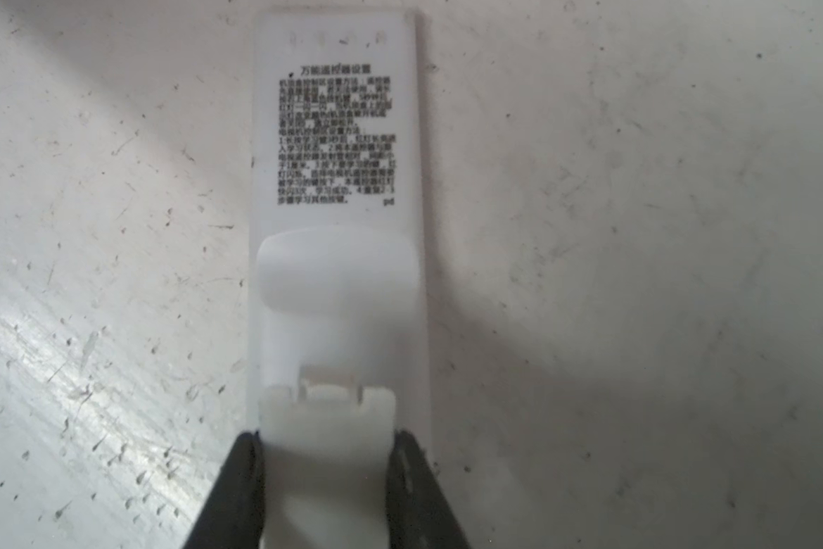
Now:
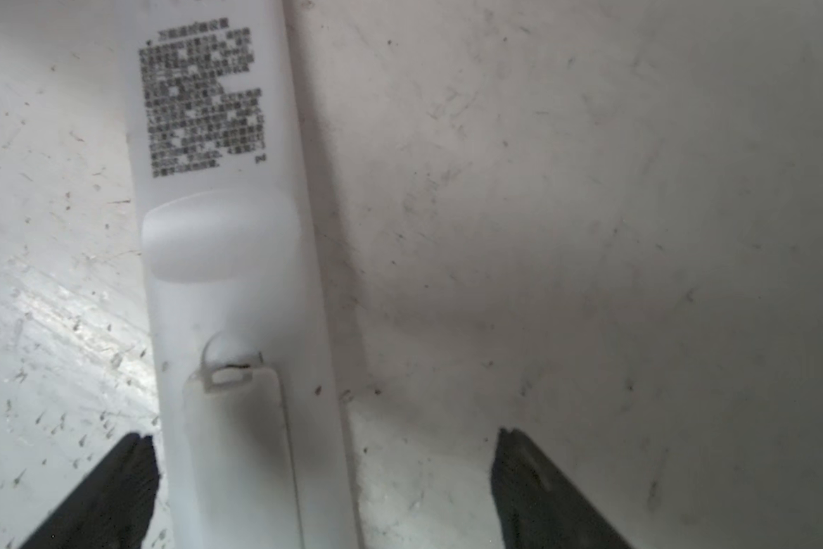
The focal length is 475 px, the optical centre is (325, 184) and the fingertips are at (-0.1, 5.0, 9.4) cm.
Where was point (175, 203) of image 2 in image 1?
[298, 231]
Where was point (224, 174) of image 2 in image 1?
[350, 211]
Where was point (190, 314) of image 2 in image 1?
[293, 348]
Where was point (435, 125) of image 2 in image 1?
[546, 201]
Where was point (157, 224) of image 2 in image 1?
[277, 250]
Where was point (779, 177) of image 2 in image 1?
out of view
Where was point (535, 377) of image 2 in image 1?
[633, 477]
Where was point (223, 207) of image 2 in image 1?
[345, 244]
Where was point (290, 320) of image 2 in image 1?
[395, 370]
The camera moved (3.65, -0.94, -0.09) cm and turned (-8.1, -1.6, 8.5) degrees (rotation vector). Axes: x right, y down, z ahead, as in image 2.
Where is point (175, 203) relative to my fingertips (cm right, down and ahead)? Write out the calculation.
In image 1: (298, 231)
Lens distortion: small
Corrected for the turn = (298, 231) rotated by (8.1, 1.6, -8.5) degrees = (314, 166)
Shift in x = 314 − 175 = 139 px
Pixels from centre = 314 − 325 = -11 px
Depth = (focal length × move right − pixels from centre × move ahead) ÷ shift = (475 × 3.65 − (-11) × (-0.09)) ÷ 139 = (1733.75 − 0.99) ÷ 139 = 1732.76 ÷ 139 = 12.5 cm
Right of the camera = (x − centre x) × depth ÷ focal length = (175 − 325) × 12.5 ÷ 475 = -3.9 cm
Down from the camera = (y − centre y) × depth ÷ focal length = (203 − 184) × 12.5 ÷ 475 = 0.5 cm
Offset = (right, down, depth) − fingertips = (-3.9, 0.5, 12.5) − (-0.1, 5.0, 9.4) = (-3.8, -4.5, 3.1) cm
Between the fingers? no
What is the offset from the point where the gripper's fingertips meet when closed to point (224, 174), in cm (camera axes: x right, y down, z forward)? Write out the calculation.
In image 1: (350, 211)
Lens distortion: small
Corrected for the turn = (350, 211) rotated by (8.1, 1.6, -8.5) degrees = (362, 139)
Shift in x = 362 − 224 = 138 px
Pixels from centre = 362 − 325 = 37 px
Depth = (focal length × move right − pixels from centre × move ahead) ÷ shift = (475 × 3.65 − 37 × (-0.09)) ÷ 138 = (1733.75 − (-3.33)) ÷ 138 = 1737.08 ÷ 138 = 12.6 cm
Right of the camera = (x − centre x) × depth ÷ focal length = (224 − 325) × 12.6 ÷ 475 = -2.7 cm
Down from the camera = (y − centre y) × depth ÷ focal length = (174 − 184) × 12.6 ÷ 475 = -0.3 cm
Offset = (right, down, depth) − fingertips = (-2.7, -0.3, 12.6) − (-0.1, 5.0, 9.4) = (-2.6, -5.3, 3.2) cm
Between the fingers? no
